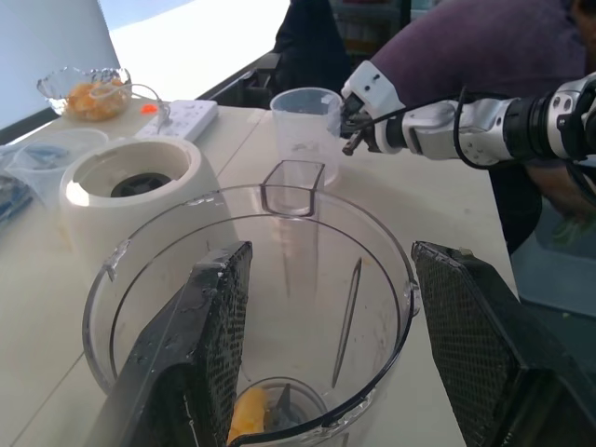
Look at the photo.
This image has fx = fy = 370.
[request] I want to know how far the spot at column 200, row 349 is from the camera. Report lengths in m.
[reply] Around 0.059 m
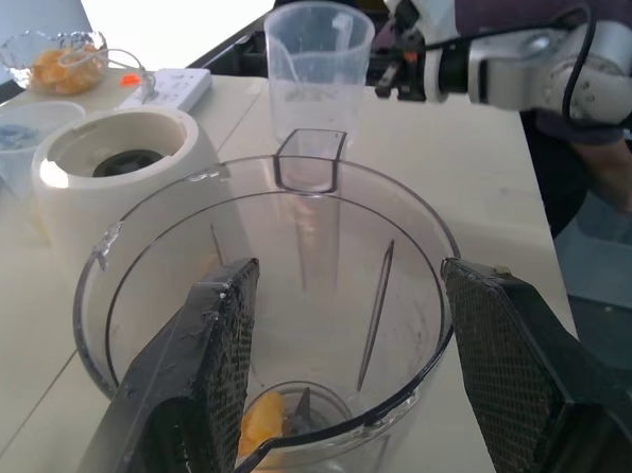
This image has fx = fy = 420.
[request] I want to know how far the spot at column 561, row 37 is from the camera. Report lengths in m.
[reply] Around 0.311 m
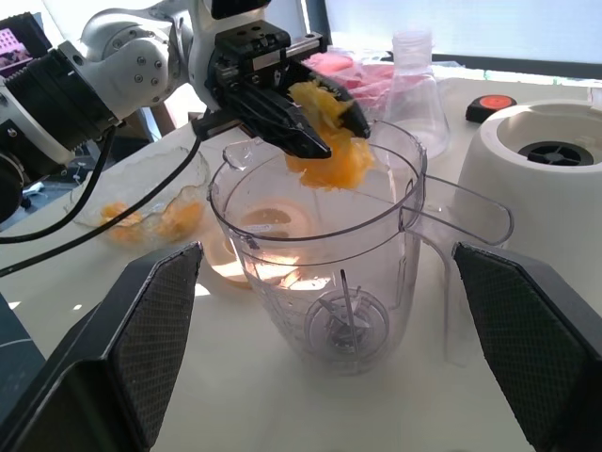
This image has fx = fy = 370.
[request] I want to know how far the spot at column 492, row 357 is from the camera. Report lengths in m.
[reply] Around 0.081 m
